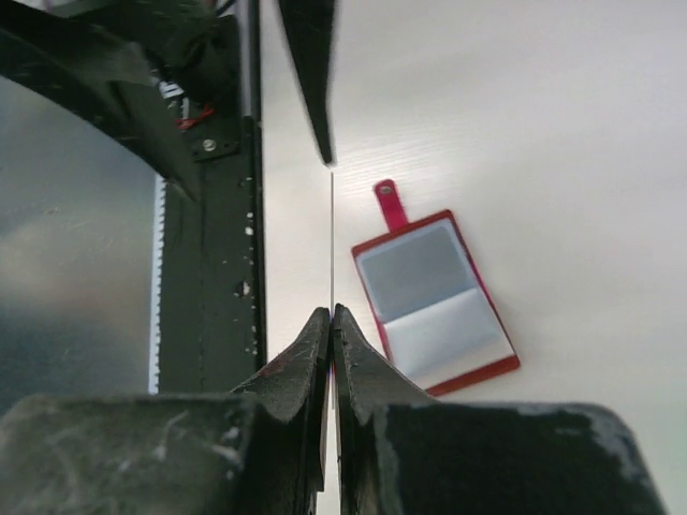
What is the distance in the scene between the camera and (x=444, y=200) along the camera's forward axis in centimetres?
40.8

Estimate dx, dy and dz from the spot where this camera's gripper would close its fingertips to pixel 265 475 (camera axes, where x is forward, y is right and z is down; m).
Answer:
(-0.114, -0.003, -0.002)

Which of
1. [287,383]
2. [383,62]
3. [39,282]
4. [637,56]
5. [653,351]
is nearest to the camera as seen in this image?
[287,383]

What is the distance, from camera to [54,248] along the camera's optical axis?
536mm

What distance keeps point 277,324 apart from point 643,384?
321mm

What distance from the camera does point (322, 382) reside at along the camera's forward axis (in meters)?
0.084

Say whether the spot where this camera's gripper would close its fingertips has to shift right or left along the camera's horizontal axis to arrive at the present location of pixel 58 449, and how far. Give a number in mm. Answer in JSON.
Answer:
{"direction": "left", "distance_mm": 18}

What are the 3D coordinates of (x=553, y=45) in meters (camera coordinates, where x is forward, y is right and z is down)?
(0.413, 0.208, -0.214)

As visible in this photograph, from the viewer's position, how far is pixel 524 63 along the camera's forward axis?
16.41 inches

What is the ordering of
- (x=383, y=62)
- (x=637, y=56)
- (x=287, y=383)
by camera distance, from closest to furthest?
(x=287, y=383)
(x=637, y=56)
(x=383, y=62)

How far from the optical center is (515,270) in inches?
14.73

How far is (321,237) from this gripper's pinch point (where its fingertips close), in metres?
0.292

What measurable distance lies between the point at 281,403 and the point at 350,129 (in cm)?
42.1

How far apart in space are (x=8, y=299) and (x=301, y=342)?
603mm

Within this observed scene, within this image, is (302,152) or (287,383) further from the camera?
(302,152)

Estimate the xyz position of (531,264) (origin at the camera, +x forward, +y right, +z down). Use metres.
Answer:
(0.371, 0.167, 0.003)

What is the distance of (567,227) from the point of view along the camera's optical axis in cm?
37.0

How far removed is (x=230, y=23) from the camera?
53.1 centimetres

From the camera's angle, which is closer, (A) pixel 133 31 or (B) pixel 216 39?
(A) pixel 133 31

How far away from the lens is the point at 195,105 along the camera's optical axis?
0.515 meters

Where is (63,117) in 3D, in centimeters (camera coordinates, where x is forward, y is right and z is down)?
(58.8, -39.5, -20.3)

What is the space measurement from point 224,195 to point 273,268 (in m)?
0.109

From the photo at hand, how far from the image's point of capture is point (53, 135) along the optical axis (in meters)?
0.585

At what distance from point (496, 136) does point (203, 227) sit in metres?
0.327

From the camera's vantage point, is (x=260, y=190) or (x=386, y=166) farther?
(x=260, y=190)

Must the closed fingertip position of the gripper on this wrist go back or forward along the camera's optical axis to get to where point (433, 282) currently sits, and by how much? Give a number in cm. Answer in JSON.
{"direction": "forward", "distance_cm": 23.2}

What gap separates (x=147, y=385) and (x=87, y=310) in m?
0.129
